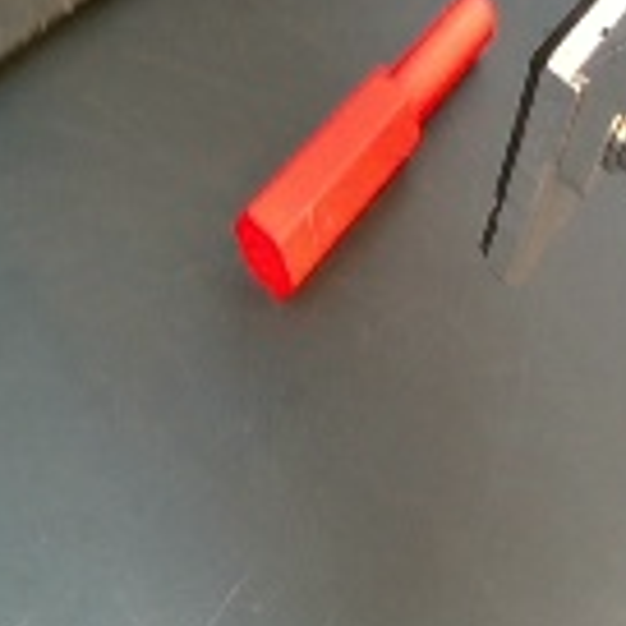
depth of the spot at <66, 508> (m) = 0.172
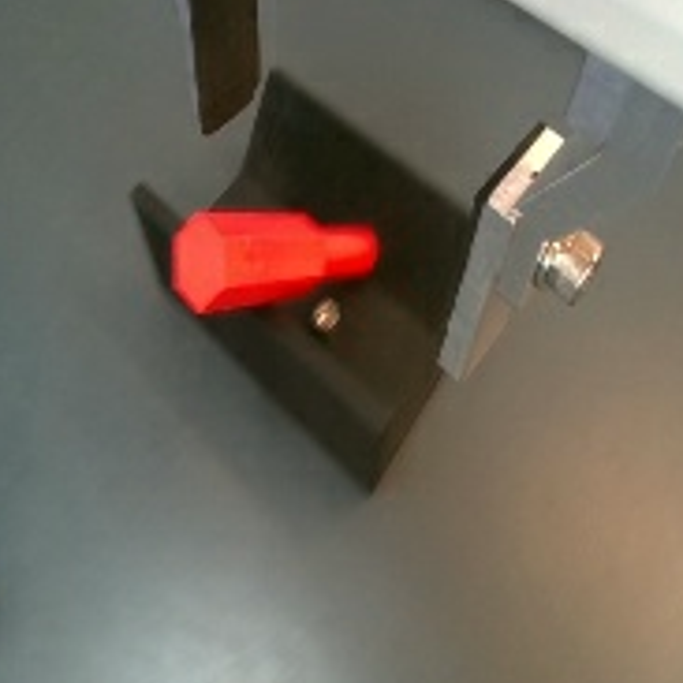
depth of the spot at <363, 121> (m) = 0.305
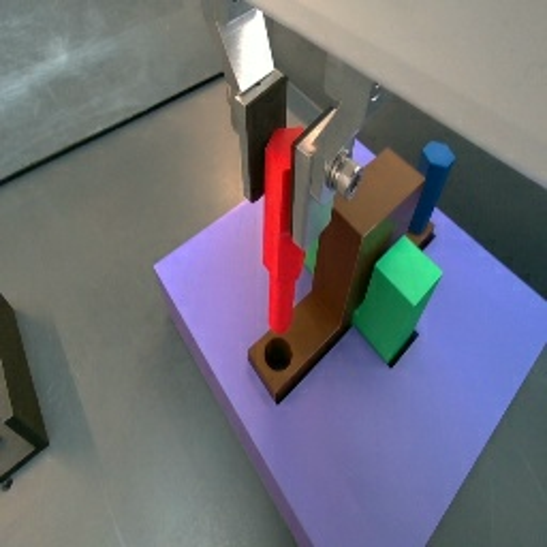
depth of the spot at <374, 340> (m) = 0.236
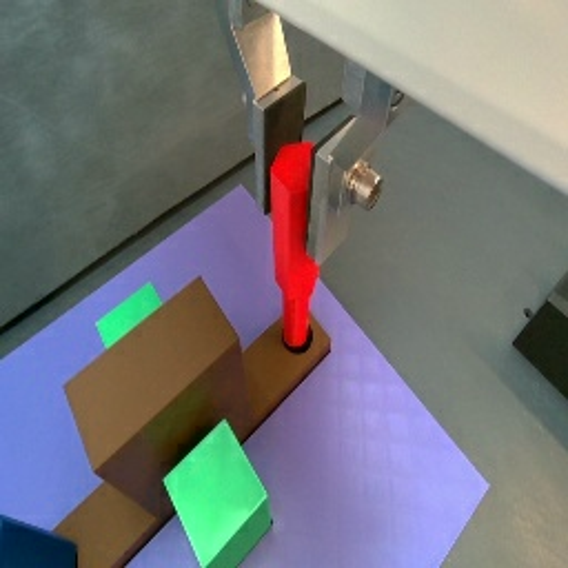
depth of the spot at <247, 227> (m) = 0.269
